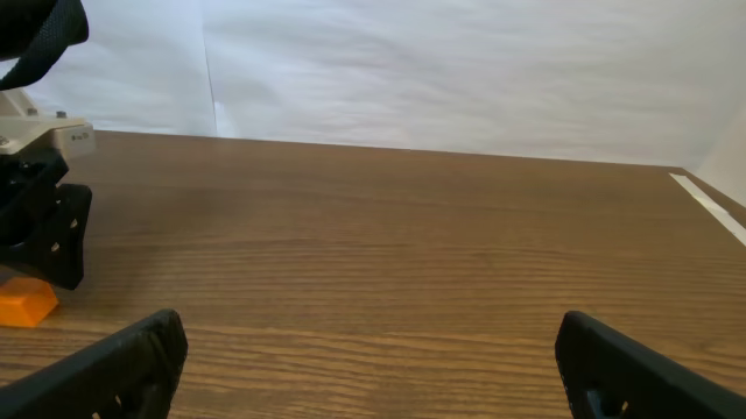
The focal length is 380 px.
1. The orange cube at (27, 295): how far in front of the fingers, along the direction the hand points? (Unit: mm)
145
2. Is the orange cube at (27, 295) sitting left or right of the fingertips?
left
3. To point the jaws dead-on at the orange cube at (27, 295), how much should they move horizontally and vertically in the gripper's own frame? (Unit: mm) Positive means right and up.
(-264, -117)
